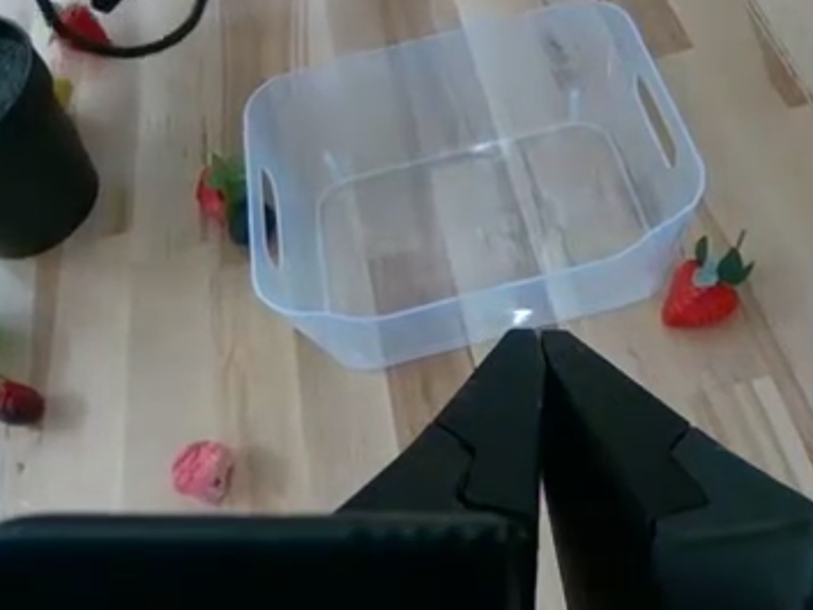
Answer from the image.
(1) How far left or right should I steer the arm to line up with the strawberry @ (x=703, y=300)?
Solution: right: 0.091 metres
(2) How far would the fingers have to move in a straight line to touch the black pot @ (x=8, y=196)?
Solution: 0.379 metres
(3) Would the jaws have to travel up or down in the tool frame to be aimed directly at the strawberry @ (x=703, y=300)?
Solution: down
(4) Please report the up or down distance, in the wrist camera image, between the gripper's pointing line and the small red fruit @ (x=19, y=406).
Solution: down: 0.145 metres
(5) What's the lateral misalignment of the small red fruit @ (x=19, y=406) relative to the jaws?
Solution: left: 0.238 metres
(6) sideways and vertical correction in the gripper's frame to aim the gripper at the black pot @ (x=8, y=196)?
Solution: left: 0.258 metres, down: 0.055 metres
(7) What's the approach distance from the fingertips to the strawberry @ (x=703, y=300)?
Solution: 0.218 metres
